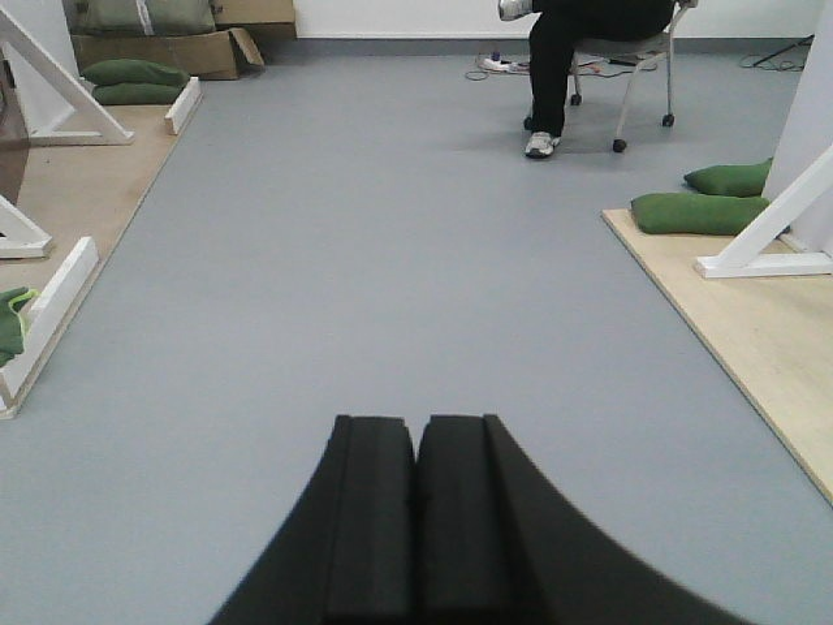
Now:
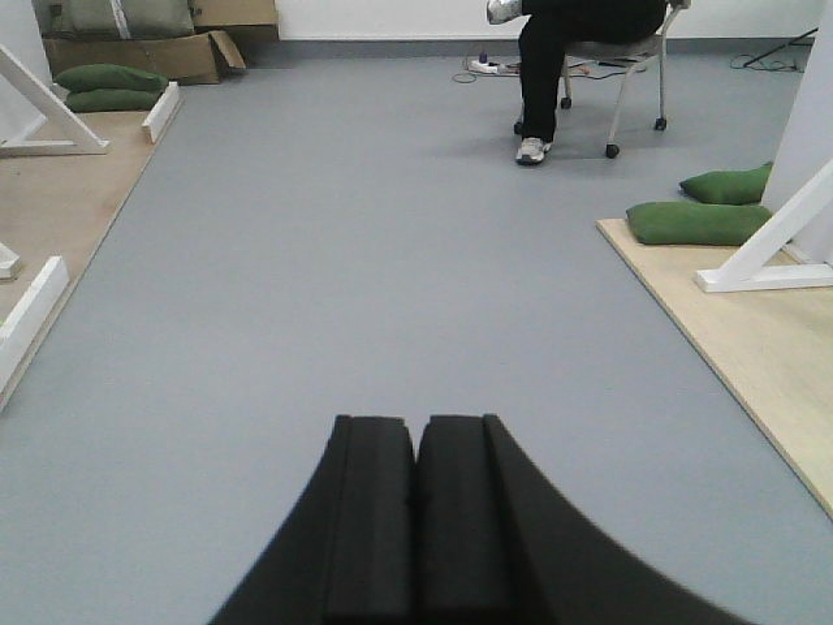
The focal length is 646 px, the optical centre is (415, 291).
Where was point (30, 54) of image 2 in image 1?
[59, 49]
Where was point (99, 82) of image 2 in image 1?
[124, 76]
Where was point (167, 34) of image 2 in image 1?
[189, 31]
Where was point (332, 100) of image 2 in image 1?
[347, 96]
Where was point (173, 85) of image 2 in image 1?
[194, 80]
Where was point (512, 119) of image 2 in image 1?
[522, 114]
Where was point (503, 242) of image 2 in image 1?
[510, 230]
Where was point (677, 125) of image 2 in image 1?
[684, 122]
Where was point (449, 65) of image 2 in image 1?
[462, 63]
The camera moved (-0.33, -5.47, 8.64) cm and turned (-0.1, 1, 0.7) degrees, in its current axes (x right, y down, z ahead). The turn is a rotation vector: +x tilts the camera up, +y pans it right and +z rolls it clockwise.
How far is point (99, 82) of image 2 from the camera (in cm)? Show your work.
In image 1: (124, 76)
Lens distortion: small
Corrected for the turn = (124, 76) rotated by (0.1, -1, -0.7) degrees = (108, 77)
Parallax in x = 108 − 99 = 9 px, too small to triangulate
Depth ≈ 300.0 cm
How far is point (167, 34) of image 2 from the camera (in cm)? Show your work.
In image 1: (189, 31)
Lens distortion: small
Corrected for the turn = (189, 31) rotated by (0.1, -1, -0.7) degrees = (173, 31)
Parallax in x = 173 − 167 = 6 px, too small to triangulate
Depth ≈ 333.7 cm
